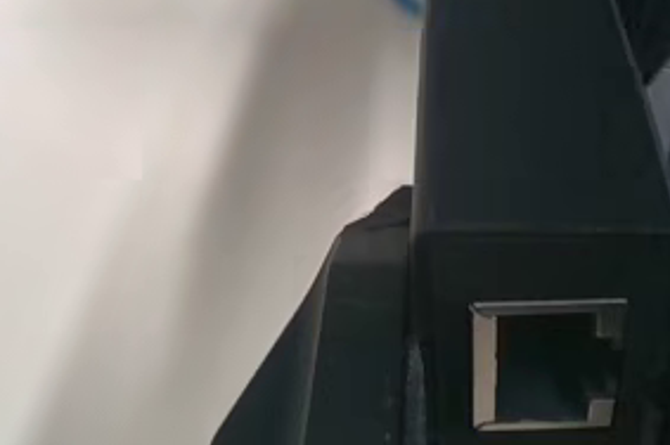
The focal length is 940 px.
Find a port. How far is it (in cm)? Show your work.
Position in the image: (548, 360)
Edges: (474, 365), (621, 365)
Size in pixels = 621 - 474 = 147 px
True size ≈ 1.1 cm
Distance from the camera = focal length · true size / size in pixels = 940 · 1.1 / 147 = 7.0 cm
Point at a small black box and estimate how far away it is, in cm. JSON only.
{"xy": [552, 261], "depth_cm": 6.7}
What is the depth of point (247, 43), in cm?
25.1
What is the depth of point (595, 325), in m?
0.071
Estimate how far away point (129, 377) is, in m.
0.170
